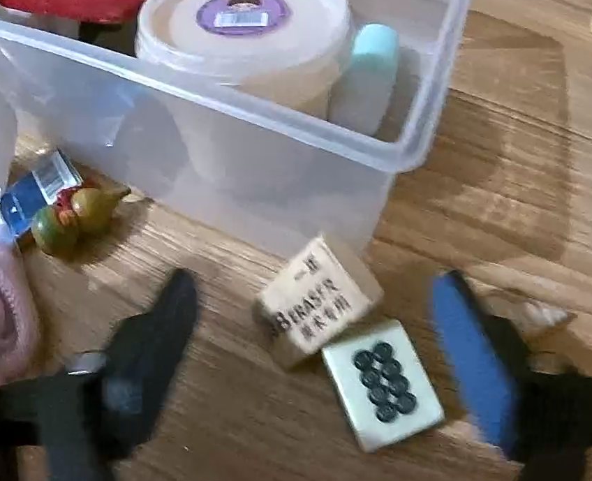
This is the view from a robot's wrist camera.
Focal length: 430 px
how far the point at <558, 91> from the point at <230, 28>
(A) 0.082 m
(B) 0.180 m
B
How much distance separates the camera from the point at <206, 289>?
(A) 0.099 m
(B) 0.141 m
B
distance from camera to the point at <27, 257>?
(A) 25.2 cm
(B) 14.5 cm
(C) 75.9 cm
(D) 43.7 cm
B
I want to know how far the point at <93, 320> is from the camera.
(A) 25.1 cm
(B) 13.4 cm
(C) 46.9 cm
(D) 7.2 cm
B
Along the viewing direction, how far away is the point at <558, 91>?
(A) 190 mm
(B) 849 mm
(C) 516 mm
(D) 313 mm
A
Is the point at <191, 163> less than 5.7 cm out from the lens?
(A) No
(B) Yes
A
